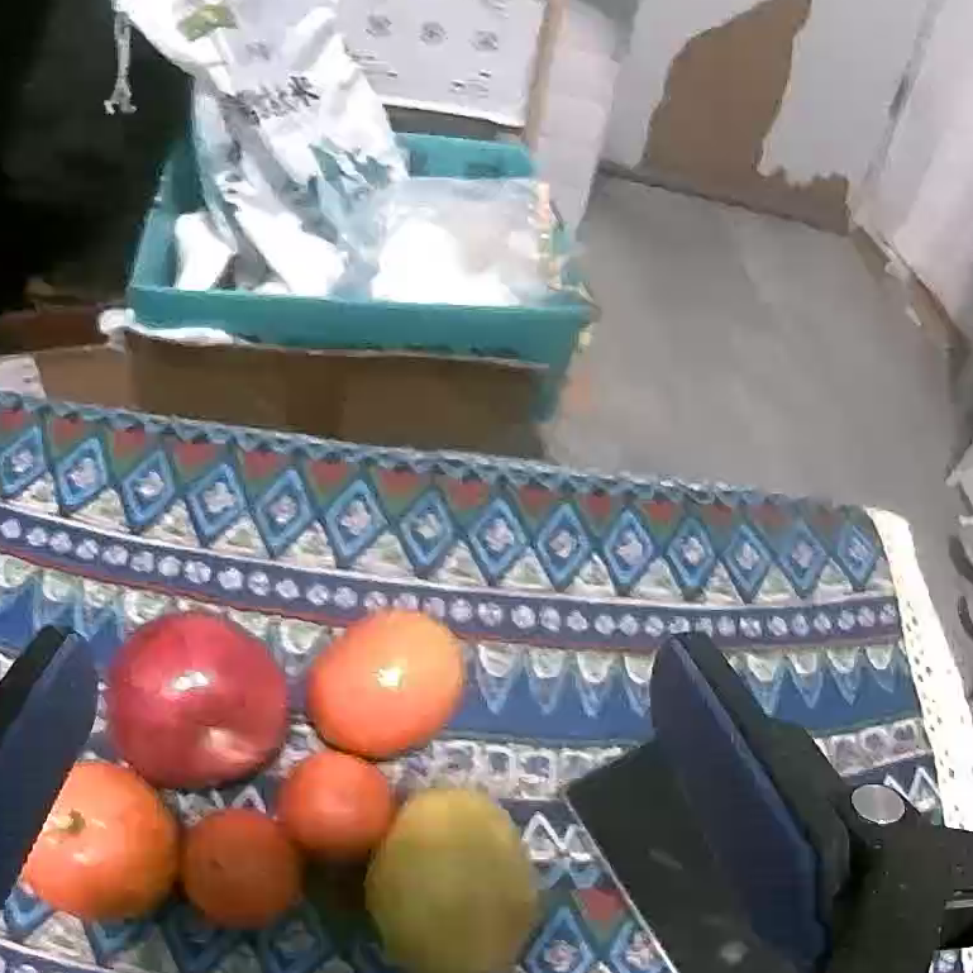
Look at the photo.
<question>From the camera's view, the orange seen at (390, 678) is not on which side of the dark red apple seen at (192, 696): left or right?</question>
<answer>left</answer>
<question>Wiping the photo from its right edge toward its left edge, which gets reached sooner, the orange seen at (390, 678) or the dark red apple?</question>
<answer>the orange</answer>
